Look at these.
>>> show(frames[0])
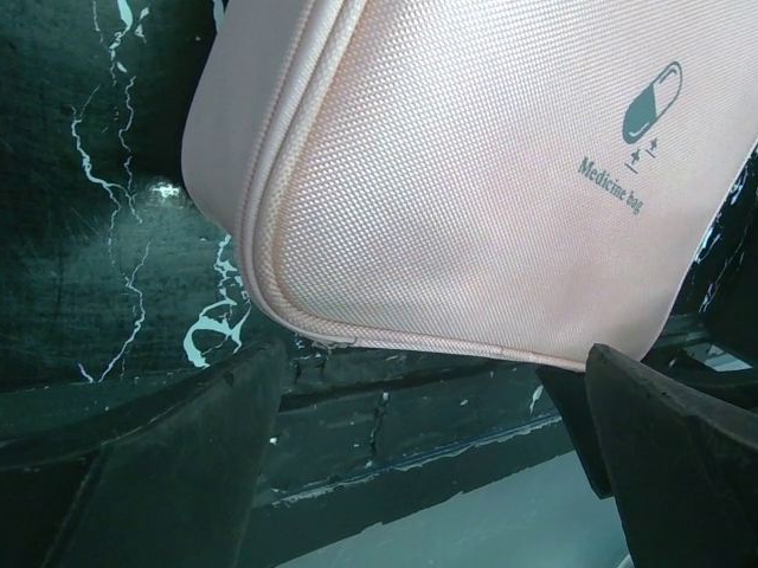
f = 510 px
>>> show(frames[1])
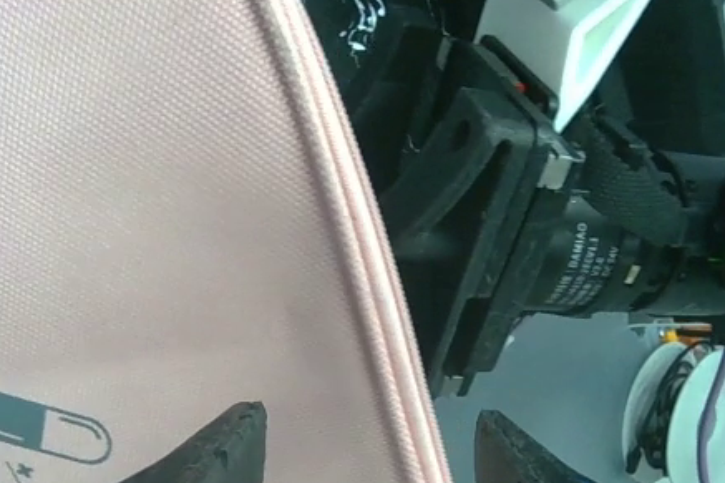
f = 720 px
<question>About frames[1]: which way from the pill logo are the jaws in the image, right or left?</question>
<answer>right</answer>
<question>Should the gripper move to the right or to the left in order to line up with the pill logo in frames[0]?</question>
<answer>right</answer>
